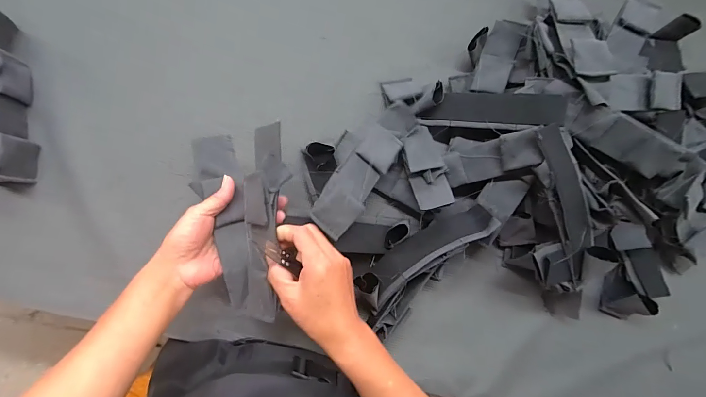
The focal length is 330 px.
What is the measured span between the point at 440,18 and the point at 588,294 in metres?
0.484

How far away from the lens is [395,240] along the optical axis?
0.417 metres

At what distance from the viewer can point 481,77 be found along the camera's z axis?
0.469 meters

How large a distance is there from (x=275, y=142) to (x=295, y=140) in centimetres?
10.4

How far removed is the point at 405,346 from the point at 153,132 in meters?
0.447

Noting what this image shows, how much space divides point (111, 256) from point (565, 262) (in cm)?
56.7

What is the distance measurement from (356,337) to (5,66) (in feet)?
1.601

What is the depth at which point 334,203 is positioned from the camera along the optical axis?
366 mm

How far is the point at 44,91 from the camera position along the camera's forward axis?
41.4cm

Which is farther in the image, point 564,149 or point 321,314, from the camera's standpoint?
point 564,149

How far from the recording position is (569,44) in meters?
0.422

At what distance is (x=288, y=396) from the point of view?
0.275 metres

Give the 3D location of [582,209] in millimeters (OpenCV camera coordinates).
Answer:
(270, 13, 388)

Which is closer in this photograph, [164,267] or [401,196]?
[164,267]

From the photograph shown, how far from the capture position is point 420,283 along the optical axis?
1.352ft

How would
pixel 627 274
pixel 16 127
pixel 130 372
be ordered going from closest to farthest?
pixel 130 372 → pixel 16 127 → pixel 627 274

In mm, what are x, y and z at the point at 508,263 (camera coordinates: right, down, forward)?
(215, 90, 457)

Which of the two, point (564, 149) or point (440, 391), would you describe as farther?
point (440, 391)

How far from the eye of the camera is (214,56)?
1.569ft

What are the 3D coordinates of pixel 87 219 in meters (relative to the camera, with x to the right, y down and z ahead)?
(-0.344, 0.027, 0.428)

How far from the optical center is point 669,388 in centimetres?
49.3

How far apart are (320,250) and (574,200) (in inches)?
11.94

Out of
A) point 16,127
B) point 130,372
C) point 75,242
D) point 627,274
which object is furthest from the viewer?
point 627,274
